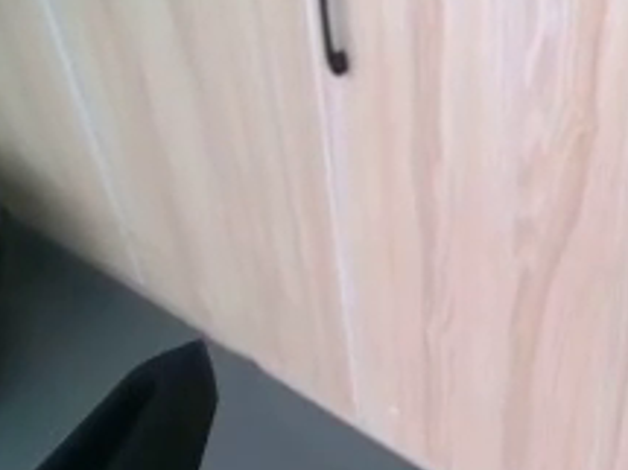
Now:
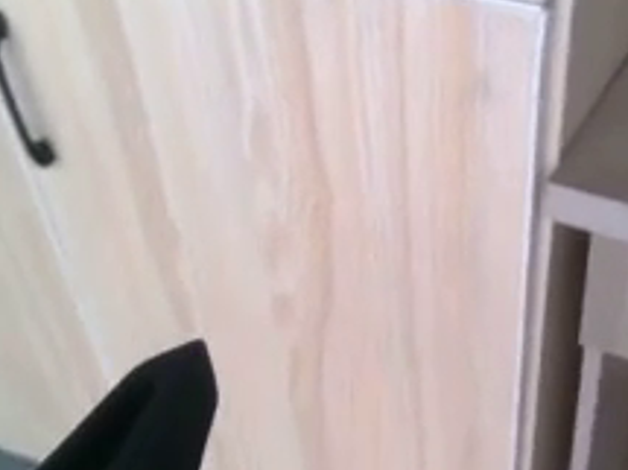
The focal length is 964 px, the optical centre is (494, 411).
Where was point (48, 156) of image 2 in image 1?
[342, 67]
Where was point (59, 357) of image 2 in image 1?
[301, 258]
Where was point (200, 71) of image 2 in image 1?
out of view
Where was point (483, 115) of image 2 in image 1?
out of view
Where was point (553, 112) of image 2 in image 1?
out of view
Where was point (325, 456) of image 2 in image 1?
[528, 383]
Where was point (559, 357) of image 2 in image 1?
out of view
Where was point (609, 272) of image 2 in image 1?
out of view
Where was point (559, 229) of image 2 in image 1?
out of view
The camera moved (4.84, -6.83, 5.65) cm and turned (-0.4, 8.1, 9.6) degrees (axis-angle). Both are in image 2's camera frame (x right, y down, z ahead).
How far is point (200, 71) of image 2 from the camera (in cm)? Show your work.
In image 1: out of view, so can't triangulate
Depth by eye ≈ 60.4 cm
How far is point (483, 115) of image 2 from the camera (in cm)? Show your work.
In image 1: out of view, so can't triangulate
Depth by eye ≈ 54.8 cm
